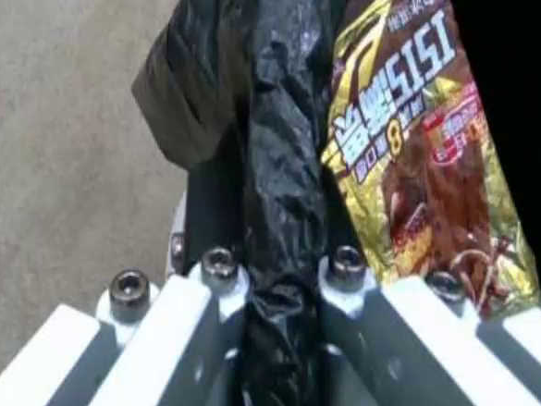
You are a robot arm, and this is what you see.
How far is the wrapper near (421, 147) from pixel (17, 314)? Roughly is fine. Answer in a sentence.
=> The actual distance between the wrapper near (421, 147) and pixel (17, 314) is close to 35 cm.
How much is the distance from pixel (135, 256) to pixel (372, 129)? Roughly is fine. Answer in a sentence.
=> The straight-line distance between pixel (135, 256) and pixel (372, 129) is 29 cm.
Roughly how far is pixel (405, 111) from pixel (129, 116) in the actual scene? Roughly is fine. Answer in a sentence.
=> Pixel (405, 111) and pixel (129, 116) are 35 cm apart.
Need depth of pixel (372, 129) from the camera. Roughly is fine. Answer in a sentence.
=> Measured from the camera, pixel (372, 129) is 17 cm away.
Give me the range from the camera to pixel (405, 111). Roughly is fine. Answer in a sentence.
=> The photo places pixel (405, 111) at a depth of 17 cm.
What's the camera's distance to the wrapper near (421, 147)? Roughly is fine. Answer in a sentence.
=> The wrapper near (421, 147) sits 18 cm from the camera.
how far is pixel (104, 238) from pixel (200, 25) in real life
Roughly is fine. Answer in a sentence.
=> Going straight from pixel (200, 25) to pixel (104, 238) covers 32 cm.
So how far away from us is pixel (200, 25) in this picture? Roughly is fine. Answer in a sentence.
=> From the lens, pixel (200, 25) is about 13 cm away.
